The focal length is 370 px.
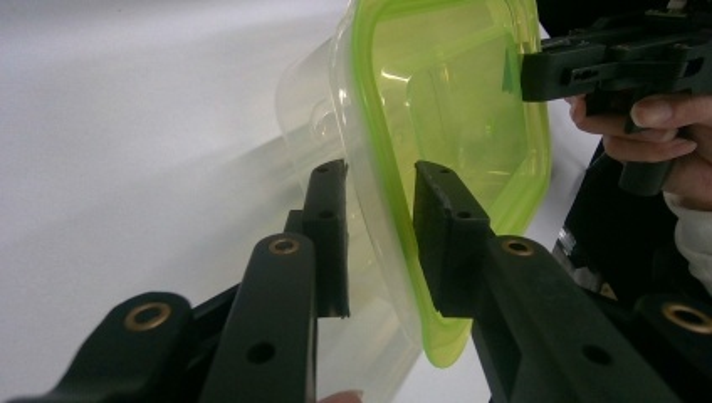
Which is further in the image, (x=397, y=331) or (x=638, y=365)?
(x=397, y=331)

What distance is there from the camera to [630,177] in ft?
0.803

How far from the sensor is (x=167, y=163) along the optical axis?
0.413 ft

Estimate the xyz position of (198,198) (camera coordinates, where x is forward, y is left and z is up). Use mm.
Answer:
(128, 55, 1)

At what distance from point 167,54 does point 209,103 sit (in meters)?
0.024

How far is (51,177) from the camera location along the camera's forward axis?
10.5cm

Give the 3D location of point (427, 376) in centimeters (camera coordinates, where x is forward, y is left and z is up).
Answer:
(15.6, -3.1, -7.5)

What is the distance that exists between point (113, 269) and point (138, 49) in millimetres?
83

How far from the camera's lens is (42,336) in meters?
0.091

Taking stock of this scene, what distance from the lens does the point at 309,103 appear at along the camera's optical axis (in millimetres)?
151

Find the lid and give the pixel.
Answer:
(437, 101)

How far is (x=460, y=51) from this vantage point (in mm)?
170

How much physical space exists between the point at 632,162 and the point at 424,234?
8.79 inches

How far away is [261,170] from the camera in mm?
147

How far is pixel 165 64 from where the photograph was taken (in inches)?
5.48

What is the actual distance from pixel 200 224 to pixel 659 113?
0.218m

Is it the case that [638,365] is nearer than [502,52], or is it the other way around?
[638,365]

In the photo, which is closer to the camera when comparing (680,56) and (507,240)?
(507,240)
